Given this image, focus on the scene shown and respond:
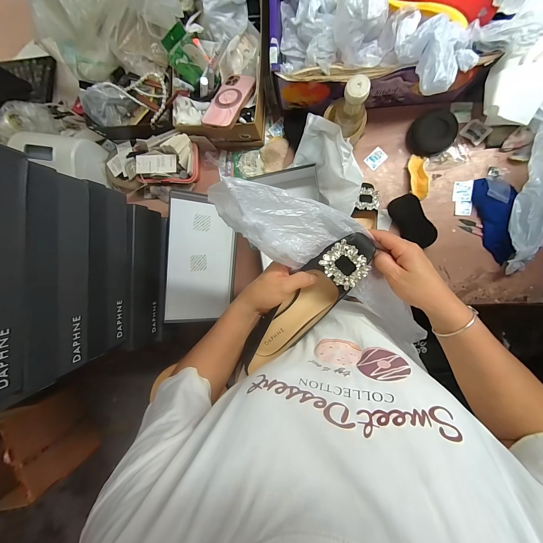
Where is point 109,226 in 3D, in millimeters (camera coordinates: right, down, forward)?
(-289, -81, 443)

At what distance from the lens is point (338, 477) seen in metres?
0.186

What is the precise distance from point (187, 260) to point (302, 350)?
1.267 feet

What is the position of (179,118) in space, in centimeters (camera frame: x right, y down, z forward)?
(-19.9, -32.9, 53.6)

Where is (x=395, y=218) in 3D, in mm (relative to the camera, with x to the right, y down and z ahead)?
(295, -126, 590)

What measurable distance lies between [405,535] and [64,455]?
179.9 cm

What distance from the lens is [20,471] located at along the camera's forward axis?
113.6cm

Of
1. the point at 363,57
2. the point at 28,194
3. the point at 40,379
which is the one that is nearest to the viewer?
the point at 28,194

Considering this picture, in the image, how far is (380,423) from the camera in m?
0.221

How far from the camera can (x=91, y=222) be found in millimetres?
400

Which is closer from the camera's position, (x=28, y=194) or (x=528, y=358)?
(x=28, y=194)

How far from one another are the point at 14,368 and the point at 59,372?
6.4cm

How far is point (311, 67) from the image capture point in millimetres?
455

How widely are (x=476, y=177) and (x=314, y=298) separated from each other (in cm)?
49.9

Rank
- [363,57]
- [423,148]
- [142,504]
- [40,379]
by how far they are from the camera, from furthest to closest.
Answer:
[423,148] > [363,57] > [40,379] > [142,504]

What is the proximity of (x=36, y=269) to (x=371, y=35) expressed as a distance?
2.148ft

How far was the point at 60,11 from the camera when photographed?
0.499 m

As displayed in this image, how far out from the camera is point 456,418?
0.225 m

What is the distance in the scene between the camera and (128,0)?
47.1 cm

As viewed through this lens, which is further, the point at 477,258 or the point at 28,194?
the point at 477,258

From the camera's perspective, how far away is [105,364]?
1.414 metres

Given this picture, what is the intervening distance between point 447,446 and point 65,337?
0.476m

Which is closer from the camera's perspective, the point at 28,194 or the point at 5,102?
the point at 28,194
